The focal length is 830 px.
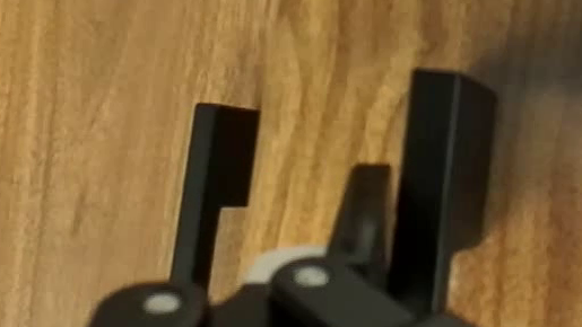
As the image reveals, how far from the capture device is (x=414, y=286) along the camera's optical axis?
0.518 feet

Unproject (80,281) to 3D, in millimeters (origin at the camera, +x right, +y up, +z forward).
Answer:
(-84, -48, 372)

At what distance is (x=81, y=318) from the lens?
0.369 metres

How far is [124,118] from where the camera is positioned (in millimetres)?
370

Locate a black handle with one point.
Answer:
[451,167]

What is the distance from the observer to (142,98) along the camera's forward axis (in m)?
0.366

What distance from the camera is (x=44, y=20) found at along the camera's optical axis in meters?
0.398

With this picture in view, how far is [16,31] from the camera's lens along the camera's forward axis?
0.406m

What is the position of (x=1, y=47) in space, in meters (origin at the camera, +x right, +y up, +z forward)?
(-0.129, 0.054, 0.409)

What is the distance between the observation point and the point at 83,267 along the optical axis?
372 mm

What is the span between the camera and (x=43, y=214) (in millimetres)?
387
